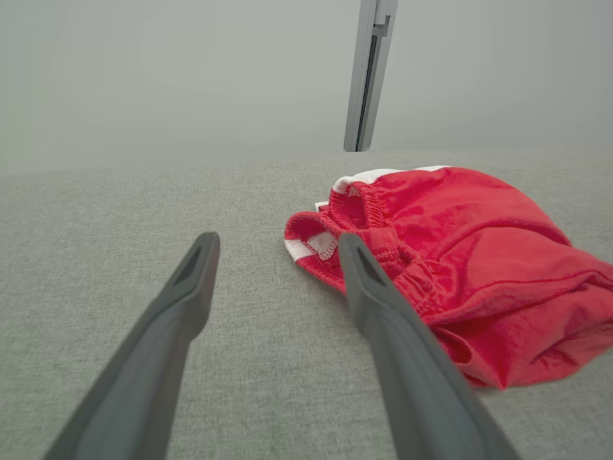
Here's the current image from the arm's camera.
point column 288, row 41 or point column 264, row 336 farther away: point column 288, row 41
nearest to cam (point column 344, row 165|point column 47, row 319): point column 47, row 319
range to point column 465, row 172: 24.7 centimetres
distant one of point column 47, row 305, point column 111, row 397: point column 47, row 305
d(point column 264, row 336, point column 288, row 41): 56.5 centimetres
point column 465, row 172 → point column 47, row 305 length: 30.8 centimetres
